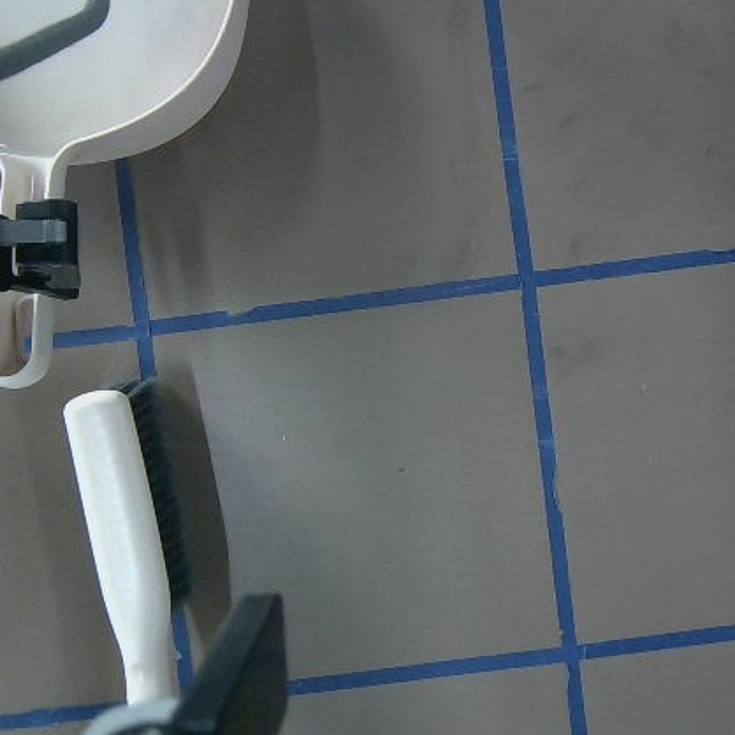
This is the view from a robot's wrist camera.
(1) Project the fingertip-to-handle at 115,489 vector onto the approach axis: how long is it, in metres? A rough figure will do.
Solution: 0.30
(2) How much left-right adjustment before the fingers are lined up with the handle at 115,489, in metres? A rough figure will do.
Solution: 0.21 left
